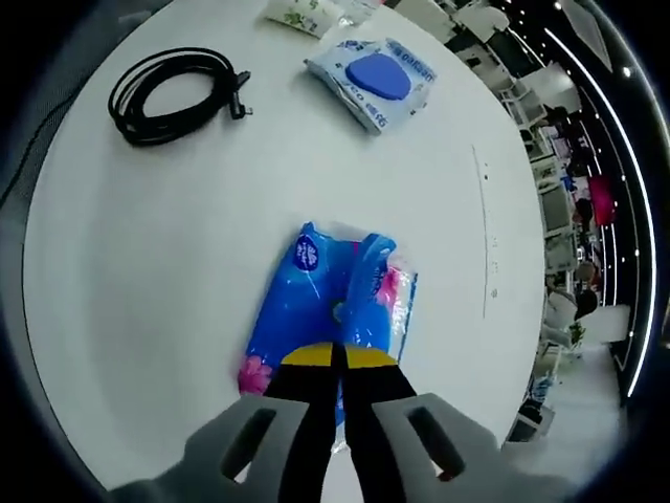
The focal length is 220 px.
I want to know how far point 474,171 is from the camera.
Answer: ~12 inches.
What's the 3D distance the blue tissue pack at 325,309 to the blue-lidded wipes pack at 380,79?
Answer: ~10 inches.
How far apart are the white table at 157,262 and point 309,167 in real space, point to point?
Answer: ~5 inches.
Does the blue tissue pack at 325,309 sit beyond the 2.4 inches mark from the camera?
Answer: Yes.
